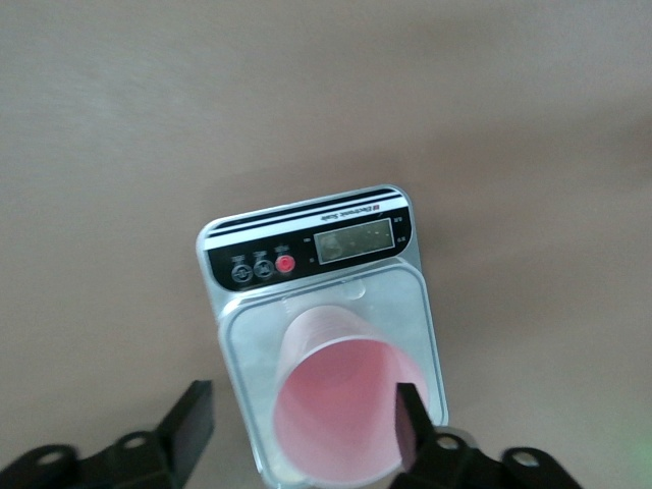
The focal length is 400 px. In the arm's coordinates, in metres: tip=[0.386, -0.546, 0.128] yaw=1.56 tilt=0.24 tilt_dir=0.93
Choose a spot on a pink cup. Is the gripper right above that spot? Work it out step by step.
Pink cup: pixel (340, 372)
Going straight down, the gripper lands at: (293, 351)
Offset right in the image ≈ 0.040 m
Offset up in the image ≈ -0.056 m
Image right, in the arm's axes = (cos(yaw), sin(yaw)) = (cos(1.56), sin(1.56)) = (0.011, 1.000)
Image up, in the arm's axes = (-sin(yaw), cos(yaw)) = (-1.000, 0.011)
Move = offset right × image right + offset up × image up = 0.040 × (0.011, 1.000) + (-0.056) × (-1.000, 0.011) = (0.056, 0.039) m
Goal = tip + move = (0.386, -0.546) + (0.056, 0.039) = (0.442, -0.507) m
Length of the move = √(0.056² + 0.039²) = 0.068 m
Lined up (within 0.02 m)? 0.068 ≥ 0.02, so no
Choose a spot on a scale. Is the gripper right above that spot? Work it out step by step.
Scale: pixel (316, 284)
Going straight down, the gripper lands at: (293, 351)
Offset right in the image ≈ 0.024 m
Offset up in the image ≈ 0.013 m
Image right, in the arm's axes = (cos(yaw), sin(yaw)) = (cos(1.56), sin(1.56)) = (0.011, 1.000)
Image up, in the arm's axes = (-sin(yaw), cos(yaw)) = (-1.000, 0.011)
Move = offset right × image right + offset up × image up = 0.024 × (0.011, 1.000) + 0.013 × (-1.000, 0.011) = (-0.013, 0.024) m
Goal = tip + move = (0.386, -0.546) + (-0.013, 0.024) = (0.373, -0.522) m
Length of the move = √((-0.013)² + 0.024²) = 0.027 m
Lined up (within 0.02 m)? 0.027 ≥ 0.02, so no
